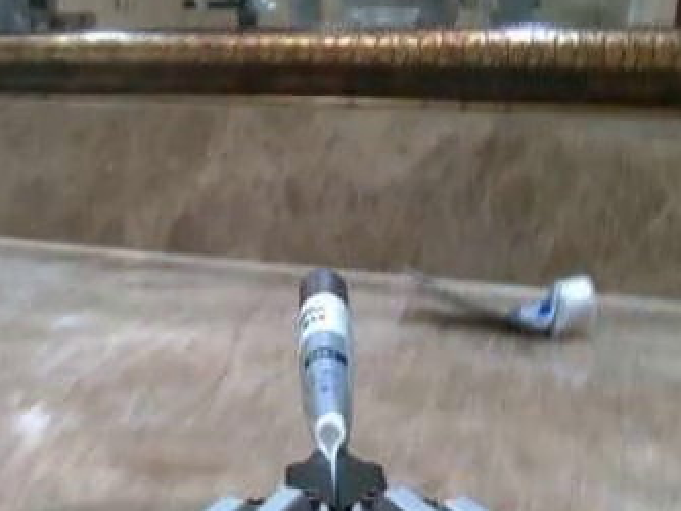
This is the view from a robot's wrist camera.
1. Where in the image can you see a tube?
(x=532, y=311)
